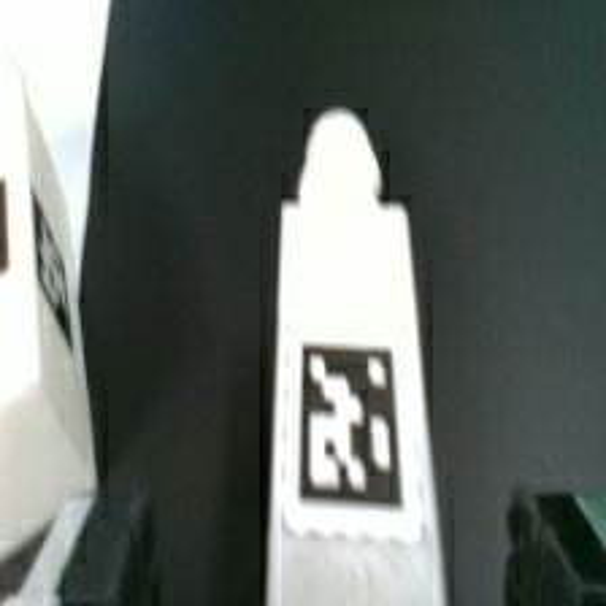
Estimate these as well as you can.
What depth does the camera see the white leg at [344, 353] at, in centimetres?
8.7

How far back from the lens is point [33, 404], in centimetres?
8.7

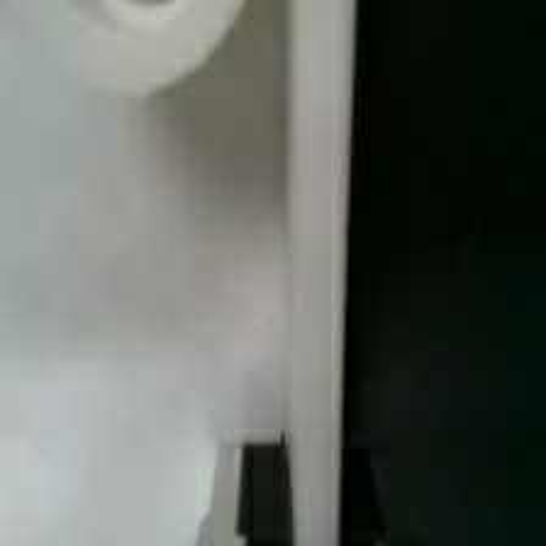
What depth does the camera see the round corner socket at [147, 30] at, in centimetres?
6.1

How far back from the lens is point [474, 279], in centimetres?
6.7

